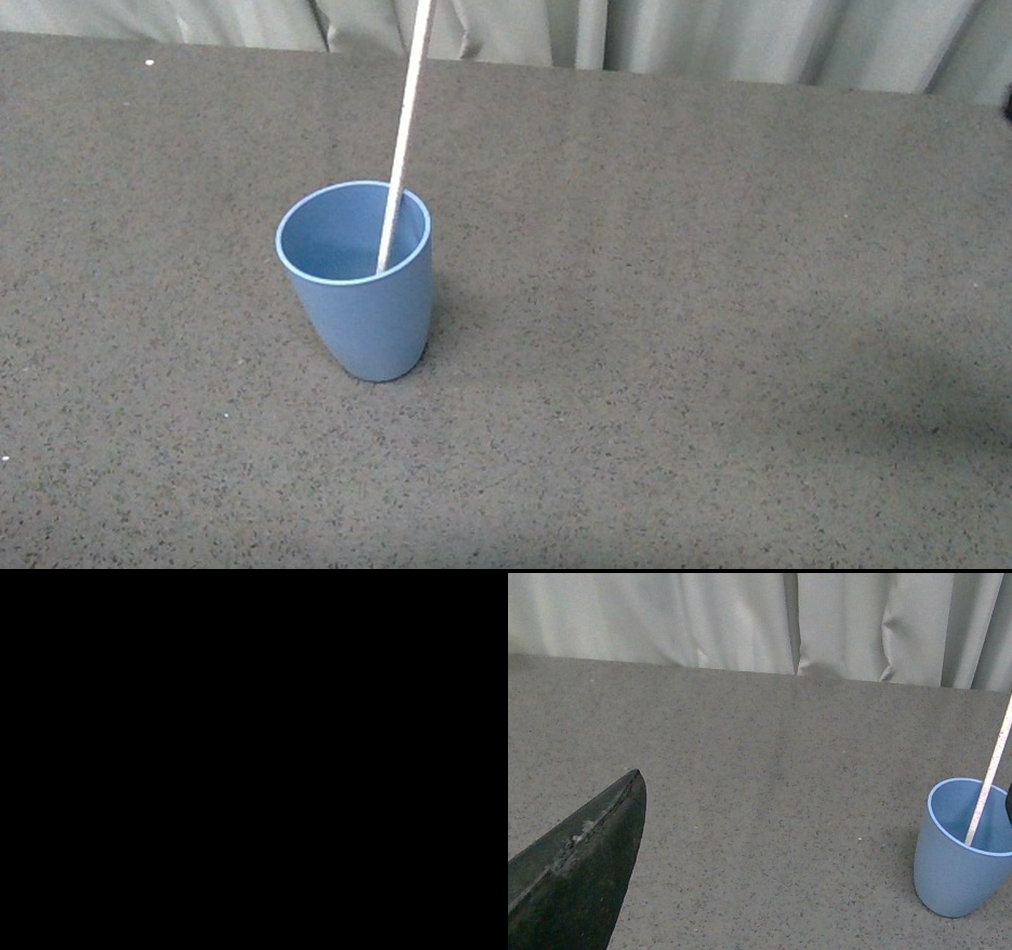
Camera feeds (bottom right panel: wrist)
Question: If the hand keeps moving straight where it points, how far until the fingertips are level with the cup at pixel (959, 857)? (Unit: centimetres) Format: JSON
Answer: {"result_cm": 13.7}

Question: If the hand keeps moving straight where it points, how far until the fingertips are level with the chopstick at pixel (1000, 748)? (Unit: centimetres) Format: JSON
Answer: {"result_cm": 17.7}

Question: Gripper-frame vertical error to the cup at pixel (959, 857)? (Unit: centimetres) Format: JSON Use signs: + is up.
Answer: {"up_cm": -18.0}

